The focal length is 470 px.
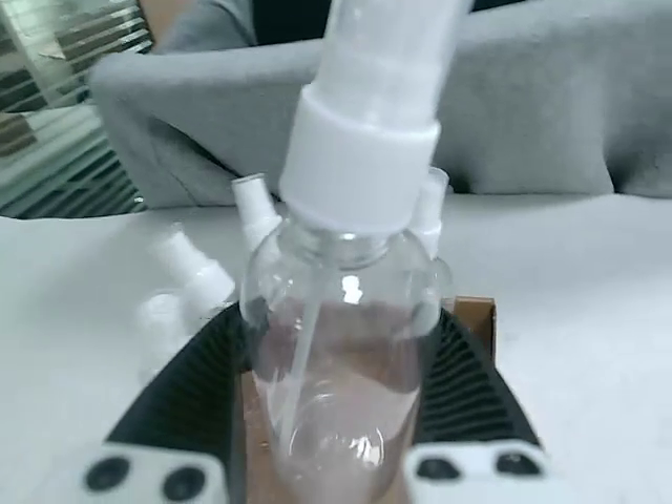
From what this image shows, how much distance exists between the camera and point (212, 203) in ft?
1.747

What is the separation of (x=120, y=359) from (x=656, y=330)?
0.393m

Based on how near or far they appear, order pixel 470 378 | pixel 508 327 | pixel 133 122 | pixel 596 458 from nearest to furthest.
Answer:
pixel 470 378
pixel 596 458
pixel 508 327
pixel 133 122

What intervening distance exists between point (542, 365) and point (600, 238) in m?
0.143

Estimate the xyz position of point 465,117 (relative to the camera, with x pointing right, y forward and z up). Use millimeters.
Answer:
(99, 388, 111)

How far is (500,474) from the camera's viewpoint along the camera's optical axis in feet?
0.244

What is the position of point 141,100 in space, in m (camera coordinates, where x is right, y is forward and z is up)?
(-0.175, 0.409, 0.131)

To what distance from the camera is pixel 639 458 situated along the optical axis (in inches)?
9.70

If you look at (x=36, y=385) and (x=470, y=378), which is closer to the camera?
(x=470, y=378)

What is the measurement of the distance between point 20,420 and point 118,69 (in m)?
0.287

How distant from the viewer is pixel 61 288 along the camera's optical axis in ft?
1.595

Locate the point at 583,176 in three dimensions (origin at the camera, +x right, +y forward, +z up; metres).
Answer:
(0.209, 0.417, 0.066)

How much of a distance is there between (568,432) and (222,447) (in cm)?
24.2

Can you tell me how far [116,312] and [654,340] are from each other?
42.8 cm

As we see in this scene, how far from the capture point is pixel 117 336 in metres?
0.408

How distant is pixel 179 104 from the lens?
1.330 ft

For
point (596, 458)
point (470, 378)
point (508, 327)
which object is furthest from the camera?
point (508, 327)

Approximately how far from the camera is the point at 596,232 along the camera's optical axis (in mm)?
393

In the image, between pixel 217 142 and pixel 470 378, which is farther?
pixel 217 142

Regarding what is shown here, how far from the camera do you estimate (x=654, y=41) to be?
31.0cm

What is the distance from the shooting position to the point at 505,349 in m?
0.318

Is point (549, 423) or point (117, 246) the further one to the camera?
point (117, 246)

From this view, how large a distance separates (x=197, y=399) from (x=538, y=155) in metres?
0.383
